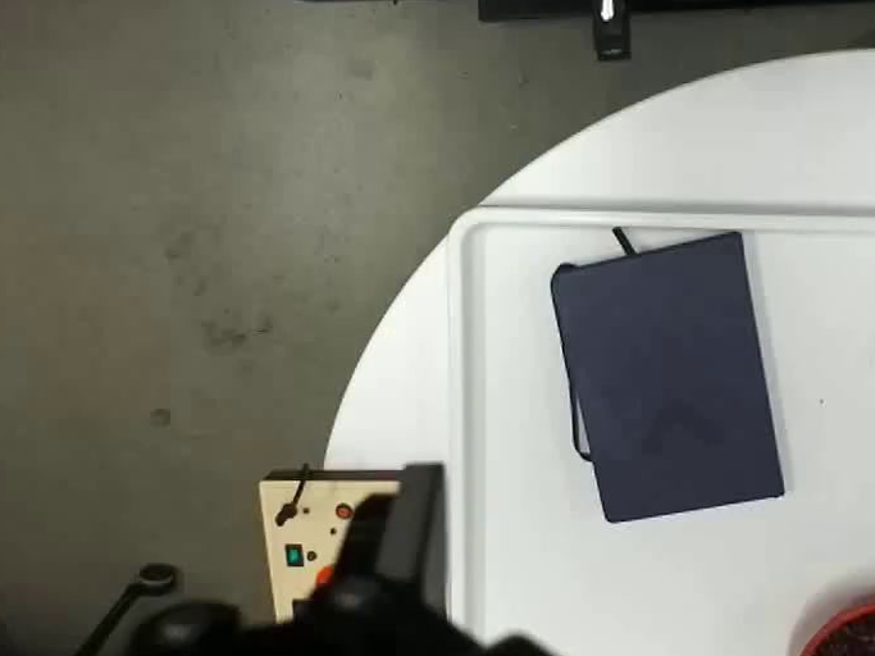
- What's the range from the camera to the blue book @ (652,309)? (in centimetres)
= 72.1
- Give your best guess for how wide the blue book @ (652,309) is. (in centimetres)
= 14.7
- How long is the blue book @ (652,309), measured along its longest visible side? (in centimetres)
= 21.2
